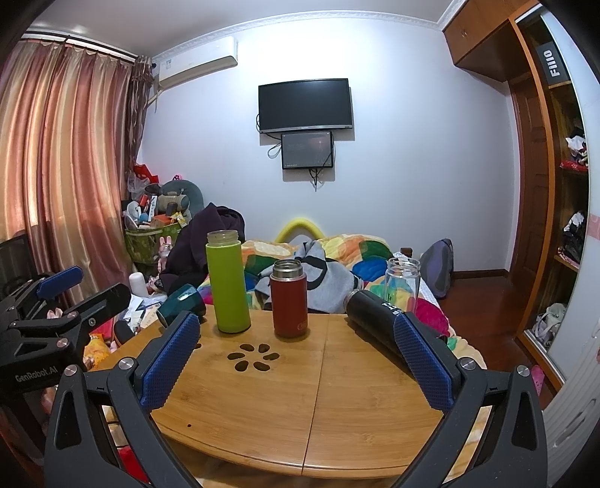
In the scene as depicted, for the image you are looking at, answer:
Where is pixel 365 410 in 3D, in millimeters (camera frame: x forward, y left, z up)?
(214, -82, -188)

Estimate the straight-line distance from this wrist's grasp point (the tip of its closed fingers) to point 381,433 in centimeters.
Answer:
19.1

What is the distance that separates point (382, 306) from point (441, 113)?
197.1 cm

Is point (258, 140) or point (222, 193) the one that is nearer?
point (258, 140)

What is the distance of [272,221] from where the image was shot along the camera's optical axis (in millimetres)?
1947

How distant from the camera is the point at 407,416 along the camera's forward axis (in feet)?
0.631

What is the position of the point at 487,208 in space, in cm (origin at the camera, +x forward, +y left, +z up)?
(156.0, -177.1, 38.0)

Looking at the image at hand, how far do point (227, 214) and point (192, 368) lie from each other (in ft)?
3.367

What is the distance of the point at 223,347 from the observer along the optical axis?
35.0 cm

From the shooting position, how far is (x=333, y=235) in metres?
1.898

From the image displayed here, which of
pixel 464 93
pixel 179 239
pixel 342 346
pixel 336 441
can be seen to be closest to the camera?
pixel 336 441

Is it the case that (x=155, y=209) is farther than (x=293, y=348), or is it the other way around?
(x=155, y=209)

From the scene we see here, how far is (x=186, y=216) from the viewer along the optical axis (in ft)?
5.964

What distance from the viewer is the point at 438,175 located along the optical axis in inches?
62.46

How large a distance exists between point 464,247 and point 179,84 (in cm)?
315.8

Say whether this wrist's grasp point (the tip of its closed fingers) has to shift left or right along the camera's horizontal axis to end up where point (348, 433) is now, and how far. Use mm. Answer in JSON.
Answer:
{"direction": "right", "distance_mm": 56}

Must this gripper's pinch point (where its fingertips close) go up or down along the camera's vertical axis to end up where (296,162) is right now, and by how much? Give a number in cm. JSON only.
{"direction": "up", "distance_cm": 70.6}

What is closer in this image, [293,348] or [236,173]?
[293,348]

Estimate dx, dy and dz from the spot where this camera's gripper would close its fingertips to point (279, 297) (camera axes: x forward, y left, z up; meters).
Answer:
(0.237, 0.025, -0.040)

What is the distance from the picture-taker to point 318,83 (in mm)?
1483

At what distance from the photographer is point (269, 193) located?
6.156 feet

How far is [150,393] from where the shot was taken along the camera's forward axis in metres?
0.059

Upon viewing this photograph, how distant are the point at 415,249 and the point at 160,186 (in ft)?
7.963

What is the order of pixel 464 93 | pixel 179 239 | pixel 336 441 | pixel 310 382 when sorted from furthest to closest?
pixel 464 93 > pixel 179 239 > pixel 310 382 > pixel 336 441

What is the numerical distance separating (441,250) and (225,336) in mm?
1725

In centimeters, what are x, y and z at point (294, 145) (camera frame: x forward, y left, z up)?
(166.9, -0.1, 80.6)

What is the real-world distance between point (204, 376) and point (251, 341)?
11.0 centimetres
